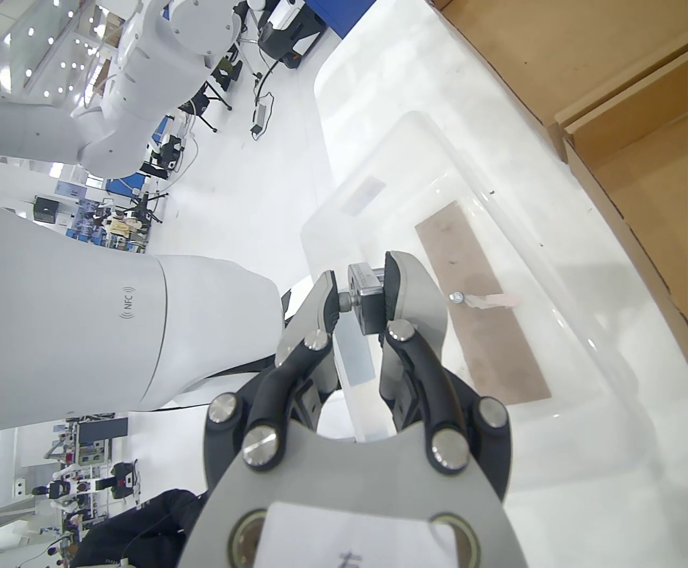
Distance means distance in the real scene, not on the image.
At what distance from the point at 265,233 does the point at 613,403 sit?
1.965m

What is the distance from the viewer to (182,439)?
2122 mm

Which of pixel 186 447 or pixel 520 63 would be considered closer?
pixel 520 63

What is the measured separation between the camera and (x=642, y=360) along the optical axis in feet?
0.597

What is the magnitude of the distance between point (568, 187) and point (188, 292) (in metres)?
0.457

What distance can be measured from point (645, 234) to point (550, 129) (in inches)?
4.21

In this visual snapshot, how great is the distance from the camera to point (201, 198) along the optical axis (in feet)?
9.083

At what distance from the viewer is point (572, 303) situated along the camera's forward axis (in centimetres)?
21.4

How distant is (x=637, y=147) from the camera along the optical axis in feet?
0.631

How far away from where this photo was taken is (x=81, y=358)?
24.4 cm

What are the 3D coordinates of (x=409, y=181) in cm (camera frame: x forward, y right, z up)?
(34.0, 6.4, 12.0)

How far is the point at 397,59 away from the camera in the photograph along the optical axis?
390 millimetres

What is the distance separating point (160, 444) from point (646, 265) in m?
3.579

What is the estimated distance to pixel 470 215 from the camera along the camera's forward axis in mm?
285

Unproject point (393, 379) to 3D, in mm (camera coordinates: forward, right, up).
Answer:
(87, 11, -41)

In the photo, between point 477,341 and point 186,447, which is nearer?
point 477,341

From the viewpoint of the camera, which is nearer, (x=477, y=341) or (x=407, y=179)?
(x=477, y=341)

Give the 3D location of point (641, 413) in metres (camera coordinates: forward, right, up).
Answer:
(0.177, 0.206, -0.110)

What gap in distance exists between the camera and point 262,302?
1.329 ft

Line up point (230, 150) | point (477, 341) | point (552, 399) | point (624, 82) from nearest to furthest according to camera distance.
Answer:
point (624, 82)
point (552, 399)
point (477, 341)
point (230, 150)

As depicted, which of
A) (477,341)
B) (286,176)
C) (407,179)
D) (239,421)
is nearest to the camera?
(239,421)

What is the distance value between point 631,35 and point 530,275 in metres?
0.229

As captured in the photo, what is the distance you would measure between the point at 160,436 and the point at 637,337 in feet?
11.596
